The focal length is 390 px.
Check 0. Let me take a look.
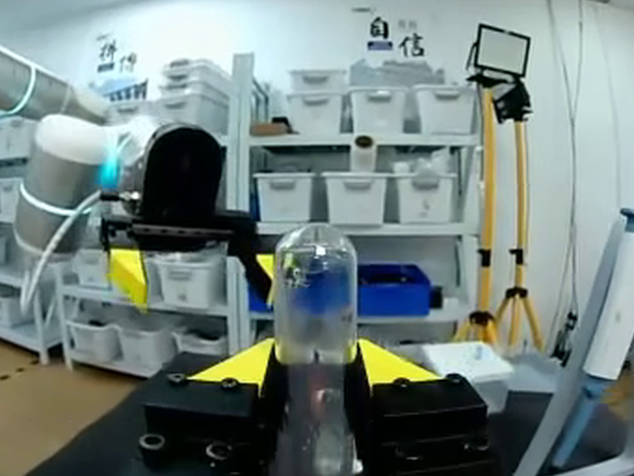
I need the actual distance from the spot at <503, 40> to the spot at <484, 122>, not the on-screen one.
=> Roughly 0.39 metres
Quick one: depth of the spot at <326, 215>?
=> Roughly 1.95 metres
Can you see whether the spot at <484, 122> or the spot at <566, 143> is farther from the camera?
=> The spot at <566, 143>
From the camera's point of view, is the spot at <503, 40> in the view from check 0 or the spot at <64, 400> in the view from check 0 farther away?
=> The spot at <64, 400> in the view from check 0
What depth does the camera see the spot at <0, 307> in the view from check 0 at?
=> Roughly 2.16 metres
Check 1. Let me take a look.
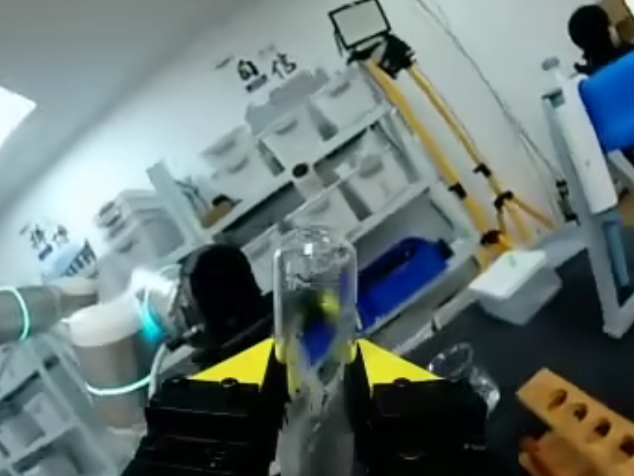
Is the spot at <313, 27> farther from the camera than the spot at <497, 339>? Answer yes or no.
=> Yes
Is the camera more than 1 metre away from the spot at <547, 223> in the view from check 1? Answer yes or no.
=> Yes
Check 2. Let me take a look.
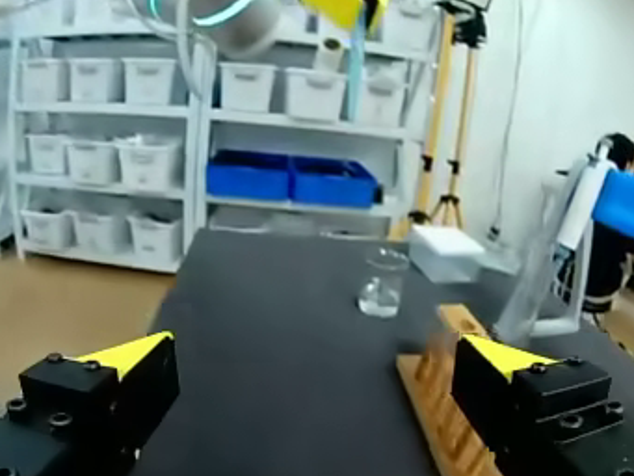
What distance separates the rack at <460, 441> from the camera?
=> Roughly 0.29 metres
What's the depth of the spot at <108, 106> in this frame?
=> Roughly 1.75 metres
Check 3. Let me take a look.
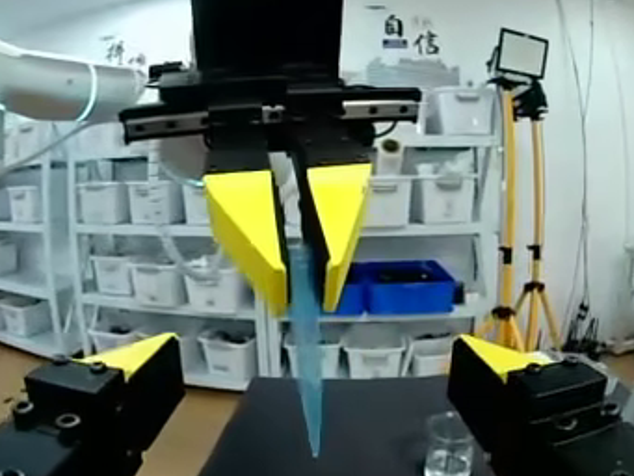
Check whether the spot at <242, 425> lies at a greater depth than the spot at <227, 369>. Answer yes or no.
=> No
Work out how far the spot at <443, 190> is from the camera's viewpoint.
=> Roughly 1.76 metres
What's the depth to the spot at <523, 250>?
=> Roughly 2.20 metres
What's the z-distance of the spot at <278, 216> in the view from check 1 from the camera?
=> Roughly 2.28 metres
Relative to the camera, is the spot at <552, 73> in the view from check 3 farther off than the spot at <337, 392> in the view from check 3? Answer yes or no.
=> Yes
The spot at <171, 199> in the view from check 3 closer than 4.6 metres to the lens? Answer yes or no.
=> Yes
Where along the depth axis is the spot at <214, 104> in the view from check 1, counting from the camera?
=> Roughly 2.40 metres
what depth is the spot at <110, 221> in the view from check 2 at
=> Roughly 1.95 metres
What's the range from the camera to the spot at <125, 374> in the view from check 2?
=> Roughly 0.08 metres
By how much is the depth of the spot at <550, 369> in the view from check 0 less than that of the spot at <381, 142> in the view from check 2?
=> 1.96 metres
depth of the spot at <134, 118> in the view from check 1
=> Roughly 2.42 metres
